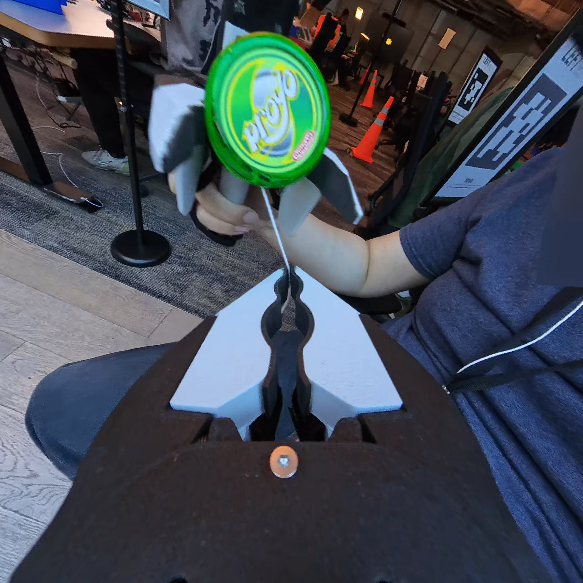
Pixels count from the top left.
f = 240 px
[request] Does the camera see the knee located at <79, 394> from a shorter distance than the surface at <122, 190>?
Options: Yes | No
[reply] Yes
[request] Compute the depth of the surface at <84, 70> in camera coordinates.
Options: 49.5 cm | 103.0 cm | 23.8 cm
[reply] 103.0 cm
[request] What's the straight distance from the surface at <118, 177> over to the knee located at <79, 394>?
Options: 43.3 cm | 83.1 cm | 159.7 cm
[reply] 159.7 cm
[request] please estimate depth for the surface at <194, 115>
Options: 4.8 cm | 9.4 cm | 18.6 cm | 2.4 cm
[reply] 9.4 cm
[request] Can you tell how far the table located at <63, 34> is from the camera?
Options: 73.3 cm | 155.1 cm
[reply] 73.3 cm
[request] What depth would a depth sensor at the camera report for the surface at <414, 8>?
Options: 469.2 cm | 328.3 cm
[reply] 469.2 cm
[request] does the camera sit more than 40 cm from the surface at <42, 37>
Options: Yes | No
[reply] Yes
